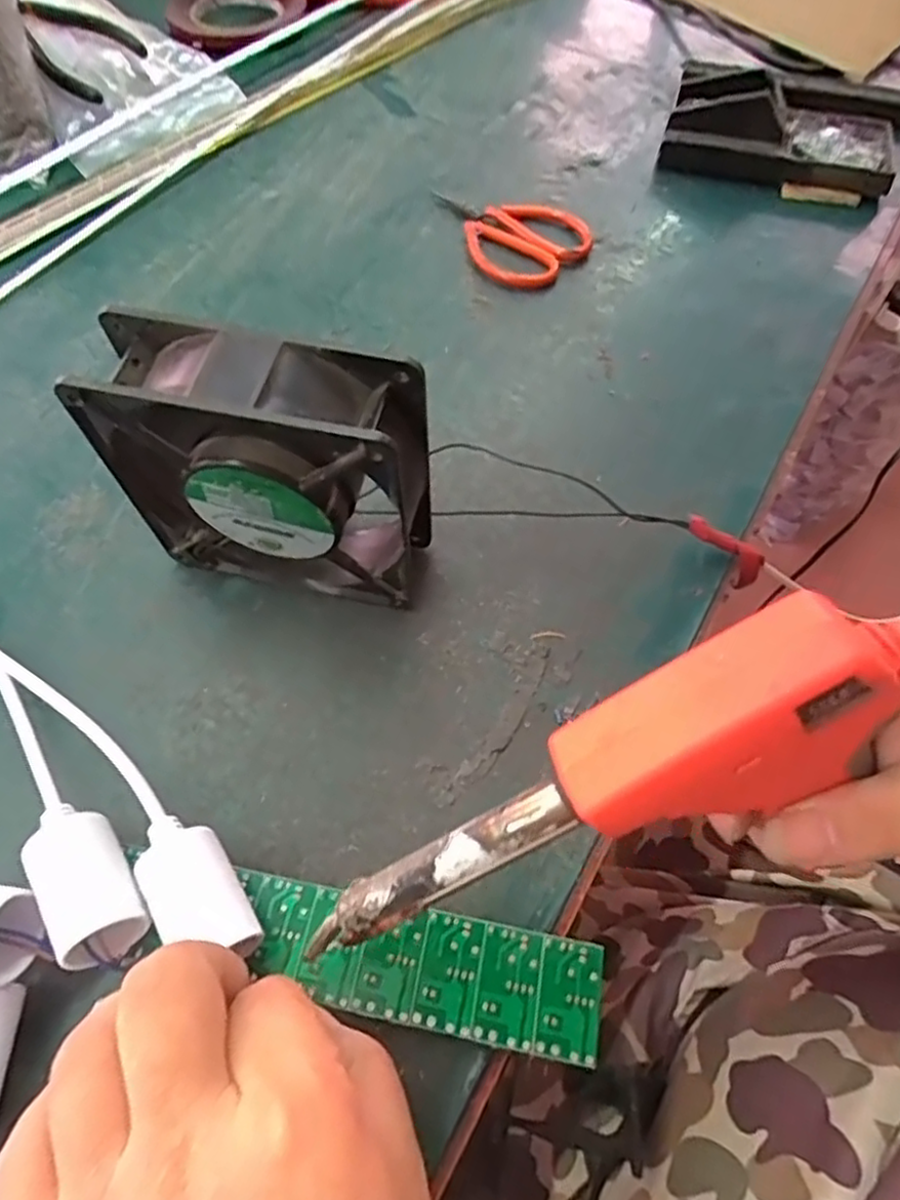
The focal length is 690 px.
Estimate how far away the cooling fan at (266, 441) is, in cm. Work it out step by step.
Edges: (55, 393), (430, 466)
Actual size across the view ≈ 15.7 cm
Size in pixels = √((430 − 55)² + (466 − 393)²) = 382 px
Distance from the camera = focal length × actual size ÷ size in pixels = 690 × 15.7 ÷ 382 = 28.4 cm
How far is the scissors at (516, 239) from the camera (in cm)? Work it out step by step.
Edges: (438, 205), (584, 221)
Actual size across the view ≈ 9.9 cm
Size in pixels = √((584 − 438)² + (221 − 205)²) = 147 px
Distance from the camera = focal length × actual size ÷ size in pixels = 690 × 9.9 ÷ 147 = 46.5 cm
